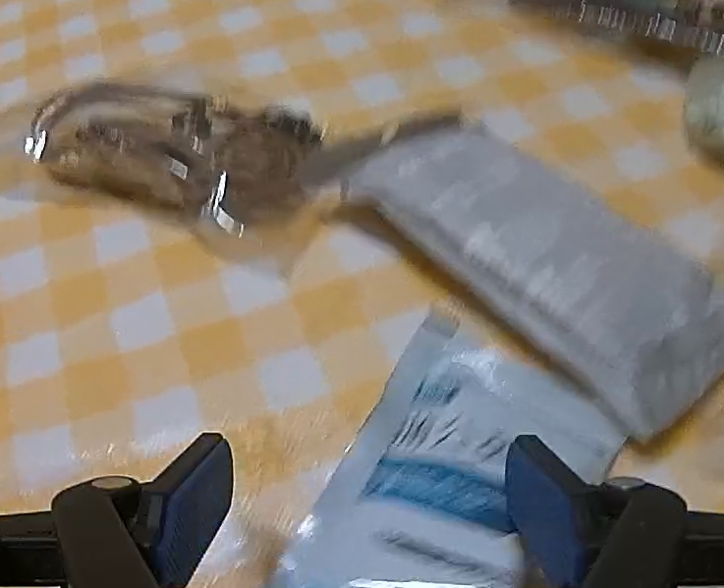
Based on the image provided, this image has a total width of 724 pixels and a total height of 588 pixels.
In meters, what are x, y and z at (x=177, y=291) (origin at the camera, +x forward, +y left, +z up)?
(0.240, 0.062, 0.001)

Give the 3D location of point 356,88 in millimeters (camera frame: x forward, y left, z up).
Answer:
(303, 3, 87)

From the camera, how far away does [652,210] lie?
0.26 meters

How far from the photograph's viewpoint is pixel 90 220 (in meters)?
0.26

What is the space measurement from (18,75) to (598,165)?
0.891 feet

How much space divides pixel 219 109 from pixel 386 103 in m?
0.07

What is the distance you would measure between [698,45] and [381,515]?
0.25m

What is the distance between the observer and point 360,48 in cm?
32.0

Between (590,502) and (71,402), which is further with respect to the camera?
(71,402)

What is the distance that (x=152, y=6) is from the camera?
1.141 feet

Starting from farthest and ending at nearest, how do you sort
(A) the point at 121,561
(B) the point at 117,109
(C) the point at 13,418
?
(B) the point at 117,109 → (C) the point at 13,418 → (A) the point at 121,561

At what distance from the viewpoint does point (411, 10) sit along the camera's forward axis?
338mm

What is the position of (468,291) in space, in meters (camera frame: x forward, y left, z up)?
(0.235, -0.034, 0.001)

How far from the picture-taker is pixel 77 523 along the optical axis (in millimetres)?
89

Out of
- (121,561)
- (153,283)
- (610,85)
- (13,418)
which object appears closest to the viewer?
(121,561)

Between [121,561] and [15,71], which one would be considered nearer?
[121,561]

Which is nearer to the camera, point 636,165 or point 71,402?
point 71,402

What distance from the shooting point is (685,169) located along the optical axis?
268 mm

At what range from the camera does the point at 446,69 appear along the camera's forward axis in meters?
0.31

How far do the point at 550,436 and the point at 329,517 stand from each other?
0.196ft

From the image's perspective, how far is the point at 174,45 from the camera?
32.7 cm

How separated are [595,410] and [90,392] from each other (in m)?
0.15

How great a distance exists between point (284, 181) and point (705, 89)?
175 mm
